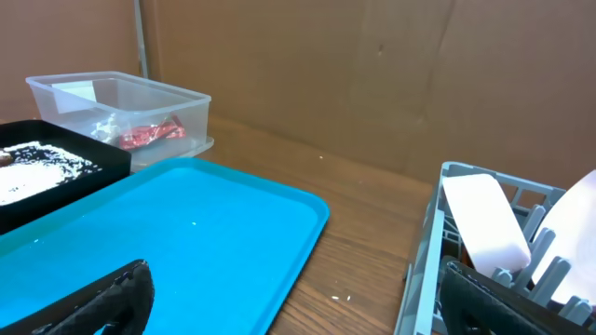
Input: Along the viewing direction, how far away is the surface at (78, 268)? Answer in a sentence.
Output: The camera sees the surface at (78, 268) at a depth of 31.1 centimetres.
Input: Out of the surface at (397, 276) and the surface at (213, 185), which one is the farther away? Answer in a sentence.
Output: Of the surface at (397, 276) and the surface at (213, 185), the camera is farther from the surface at (213, 185).
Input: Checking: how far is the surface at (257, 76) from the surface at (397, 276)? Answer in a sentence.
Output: In the real scene, the surface at (257, 76) and the surface at (397, 276) are separated by 55.4 centimetres, point to point.
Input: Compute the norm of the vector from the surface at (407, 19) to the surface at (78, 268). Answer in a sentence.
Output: A straight line from the surface at (407, 19) to the surface at (78, 268) would be 59.3 centimetres long.
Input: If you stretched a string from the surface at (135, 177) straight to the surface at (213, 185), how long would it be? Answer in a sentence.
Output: As the crow flies, the surface at (135, 177) to the surface at (213, 185) is 11.8 centimetres.
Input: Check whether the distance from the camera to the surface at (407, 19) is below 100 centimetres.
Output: Yes
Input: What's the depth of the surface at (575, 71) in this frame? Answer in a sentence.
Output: Seen from the camera, the surface at (575, 71) lies at a depth of 43.7 centimetres.
